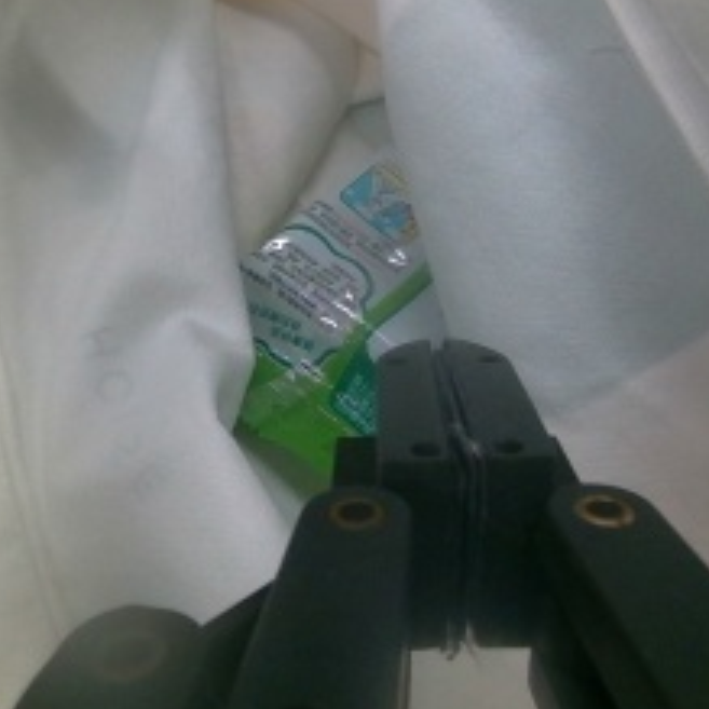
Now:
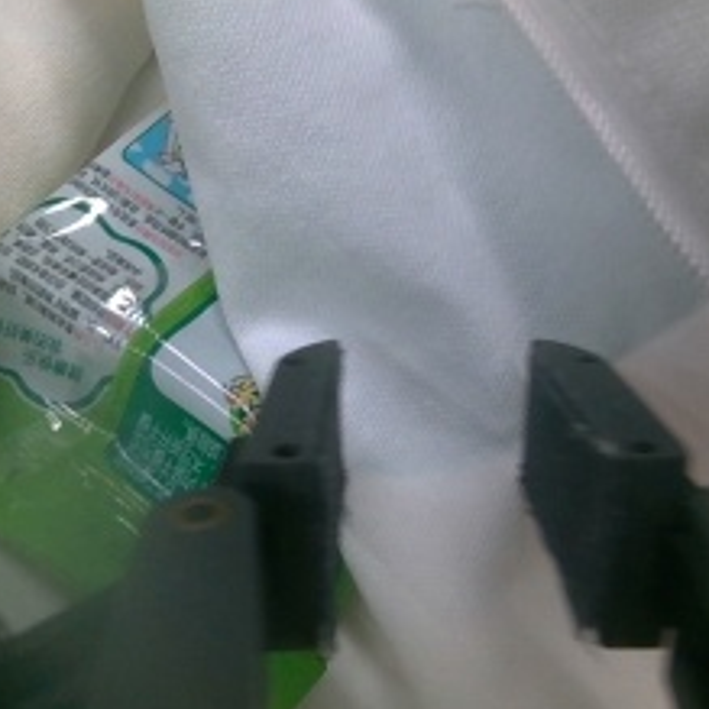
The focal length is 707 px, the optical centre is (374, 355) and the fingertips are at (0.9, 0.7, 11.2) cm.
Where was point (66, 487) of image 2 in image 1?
[308, 418]
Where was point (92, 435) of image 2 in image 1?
[320, 387]
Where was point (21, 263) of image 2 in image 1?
[276, 268]
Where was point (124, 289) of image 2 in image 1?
[346, 291]
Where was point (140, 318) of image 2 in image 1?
[358, 312]
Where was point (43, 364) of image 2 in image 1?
[284, 337]
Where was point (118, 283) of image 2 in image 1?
[341, 286]
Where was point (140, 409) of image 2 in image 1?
[355, 371]
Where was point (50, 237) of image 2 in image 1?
[293, 251]
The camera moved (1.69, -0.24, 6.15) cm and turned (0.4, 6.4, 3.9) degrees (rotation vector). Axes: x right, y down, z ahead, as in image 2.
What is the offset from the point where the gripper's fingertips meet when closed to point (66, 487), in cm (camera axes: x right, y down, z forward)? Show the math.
In image 1: (308, 418)
Lens distortion: small
Without the rotation = (308, 418) rotated by (-0.4, -6.4, -3.9) degrees = (232, 431)
Parallax in x = 232 − 66 = 166 px
Pixels from centre = 232 − 374 = -142 px
Depth = (focal length × move right − pixels from centre × move ahead) / parallax = (707 × 1.69 − (-142) × 6.15) / 166 = (1194.83 − (-873.3)) / 166 = 2068.13 / 166 = 12.5 cm
Right of the camera = (x − centre x) × depth / focal length = (66 − 374) × 12.5 / 707 = -5.4 cm
Down from the camera = (y − centre y) × depth / focal length = (487 − 355) × 12.5 / 707 = 2.3 cm
From the fingertips = (right, down, depth) − fingertips = (-5.4, 2.3, 12.5) − (0.9, 0.7, 11.2) = (-6.3, 1.6, 1.3) cm
Would the fingertips close on that exact spot? no
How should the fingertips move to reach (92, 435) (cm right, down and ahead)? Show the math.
In image 1: (320, 387)
Lens distortion: small
Without the rotation = (320, 387) rotated by (-0.4, -6.4, -3.9) degrees = (242, 399)
Parallax in x = 242 − 92 = 150 px
Pixels from centre = 242 − 374 = -132 px
Depth = (focal length × move right − pixels from centre × move ahead) / parallax = (707 × 1.69 − (-132) × 6.15) / 150 = (1194.83 − (-811.8)) / 150 = 2006.63 / 150 = 13.4 cm
Right of the camera = (x − centre x) × depth / focal length = (92 − 374) × 13.4 / 707 = -5.3 cm
Down from the camera = (y − centre y) × depth / focal length = (435 − 355) × 13.4 / 707 = 1.5 cm
From the fingertips = (right, down, depth) − fingertips = (-5.3, 1.5, 13.4) − (0.9, 0.7, 11.2) = (-6.2, 0.8, 2.2) cm
Would the fingertips close on that exact spot? no
